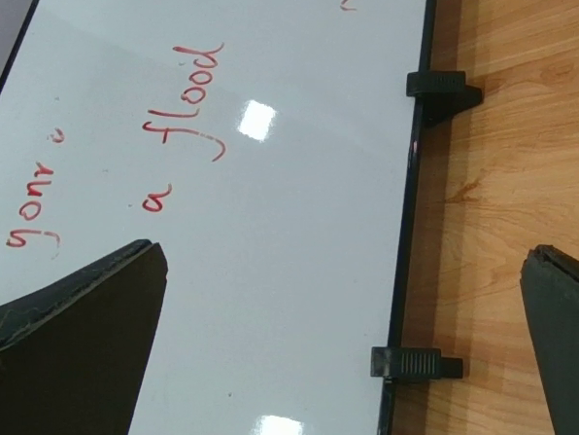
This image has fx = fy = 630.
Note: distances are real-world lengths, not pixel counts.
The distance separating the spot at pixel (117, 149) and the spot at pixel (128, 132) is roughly 12 mm.
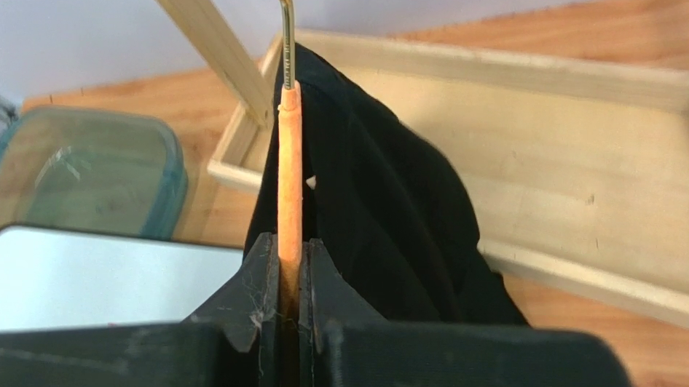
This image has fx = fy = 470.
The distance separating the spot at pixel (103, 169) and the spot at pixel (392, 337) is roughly 804 mm.
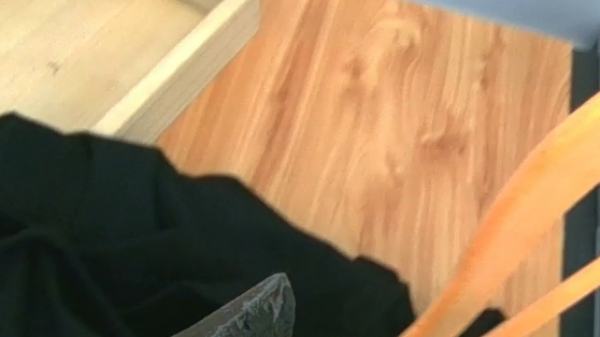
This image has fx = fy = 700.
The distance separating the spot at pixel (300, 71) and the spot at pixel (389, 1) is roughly 126 mm.
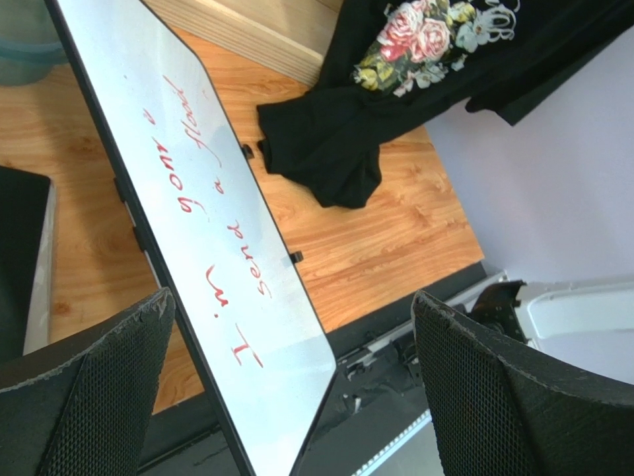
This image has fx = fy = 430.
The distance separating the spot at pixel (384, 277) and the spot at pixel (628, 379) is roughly 509 mm.
